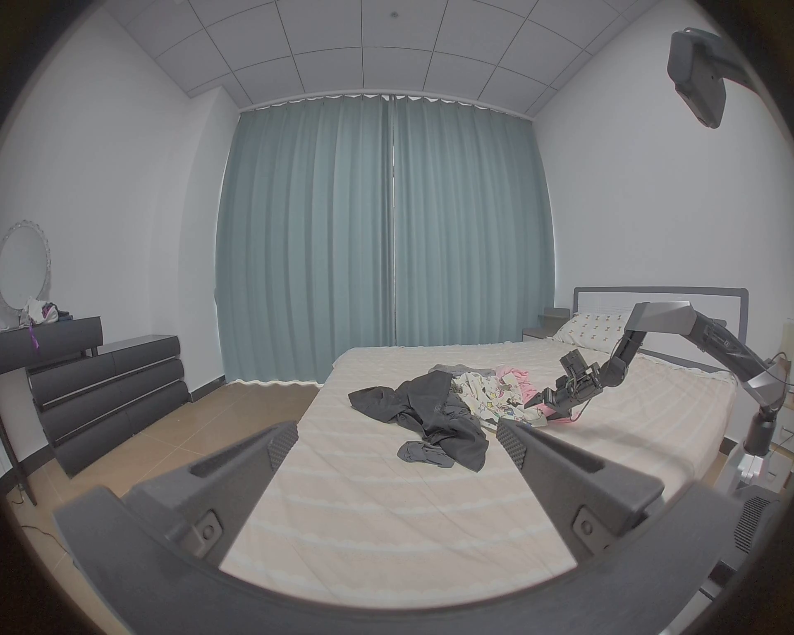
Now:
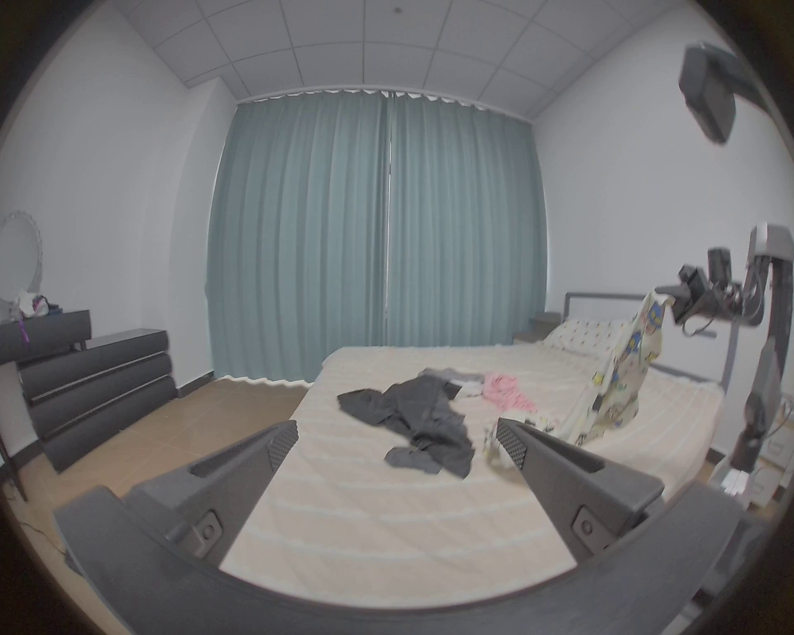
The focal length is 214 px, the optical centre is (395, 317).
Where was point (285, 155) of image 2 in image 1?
[289, 161]
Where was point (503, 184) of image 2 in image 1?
[507, 181]
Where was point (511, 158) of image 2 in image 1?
[513, 155]
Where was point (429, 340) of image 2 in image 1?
[438, 339]
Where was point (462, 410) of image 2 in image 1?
[474, 404]
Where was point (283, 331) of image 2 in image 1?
[293, 334]
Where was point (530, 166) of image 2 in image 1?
[533, 162]
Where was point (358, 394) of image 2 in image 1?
[369, 391]
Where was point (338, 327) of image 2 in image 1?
[348, 329]
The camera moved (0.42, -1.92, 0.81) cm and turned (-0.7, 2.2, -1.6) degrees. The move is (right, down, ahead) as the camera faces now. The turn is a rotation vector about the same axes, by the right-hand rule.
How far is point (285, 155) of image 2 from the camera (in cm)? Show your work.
Same point in image 1: (289, 161)
Lens distortion: too large to triangulate
Depth ~ 151.0 cm
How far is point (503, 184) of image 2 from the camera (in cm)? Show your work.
Same point in image 1: (507, 181)
Lens distortion: too large to triangulate
Depth ~ 176.2 cm
